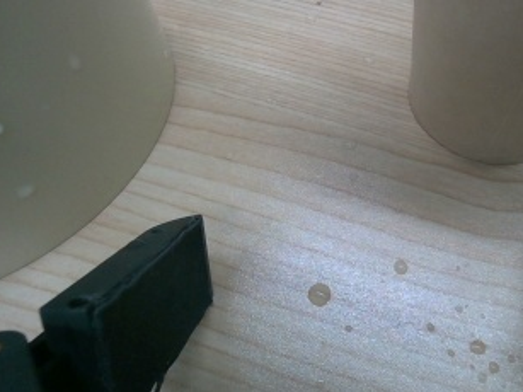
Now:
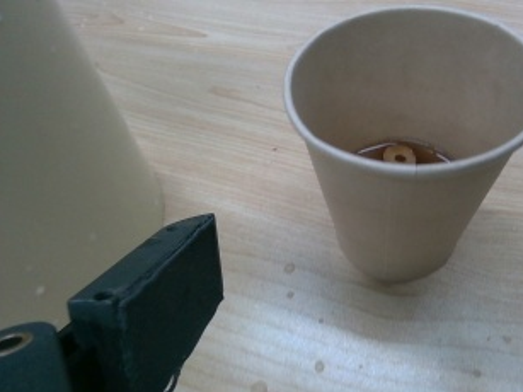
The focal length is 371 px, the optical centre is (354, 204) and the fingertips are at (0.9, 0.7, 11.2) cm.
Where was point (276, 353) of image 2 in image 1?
[342, 249]
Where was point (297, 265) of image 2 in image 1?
[360, 140]
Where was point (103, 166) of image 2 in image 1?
out of view
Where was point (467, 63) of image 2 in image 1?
out of view
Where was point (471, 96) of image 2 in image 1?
out of view
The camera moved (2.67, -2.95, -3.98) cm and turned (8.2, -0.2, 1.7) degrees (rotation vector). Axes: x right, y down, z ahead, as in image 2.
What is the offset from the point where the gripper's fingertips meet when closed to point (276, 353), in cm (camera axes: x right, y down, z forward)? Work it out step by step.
In image 1: (342, 249)
Lens distortion: small
Corrected for the turn = (342, 249) rotated by (-8.2, 0.2, -1.7) degrees = (345, 305)
Shift in x = 345 - 276 = 69 px
Pixels from centre = 345 - 354 = -9 px
Depth = (focal length * move right - pixels from centre * move ahead) / shift = (371 * 2.67 - (-9) * (-3.98)) / 69 = (990.57 - 35.82) / 69 = 954.75 / 69 = 13.8 cm
Right of the camera = (x - centre x) * depth / focal length = (276 - 354) * 13.8 / 371 = -2.9 cm
Down from the camera = (y - centre y) * depth / focal length = (353 - 204) * 13.8 / 371 = 5.5 cm
Offset = (right, down, depth) - fingertips = (-2.9, 5.5, 13.8) - (0.9, 0.7, 11.2) = (-3.8, 4.8, 2.6) cm
Between the fingers? no
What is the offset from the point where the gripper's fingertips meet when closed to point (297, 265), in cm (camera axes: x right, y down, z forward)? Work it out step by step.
In image 1: (360, 140)
Lens distortion: small
Corrected for the turn = (360, 140) rotated by (-8.2, 0.2, -1.7) degrees = (360, 194)
Shift in y = 194 - 265 = -71 px
Pixels from centre = 194 - 204 = -10 px
Depth = (focal length * move down - pixels from centre * move ahead) / shift = (371 * (-2.95) - (-10) * (-3.98)) / (-71) = (-1094.45 - 39.8) / (-71) = -1134.25 / (-71) = 16.0 cm
Right of the camera = (x - centre x) * depth / focal length = (297 - 354) * 16.0 / 371 = -2.5 cm
Down from the camera = (y - centre y) * depth / focal length = (265 - 204) * 16.0 / 371 = 2.6 cm
Offset = (right, down, depth) - fingertips = (-2.5, 2.6, 16.0) - (0.9, 0.7, 11.2) = (-3.4, 1.9, 4.8) cm
Between the fingers? no
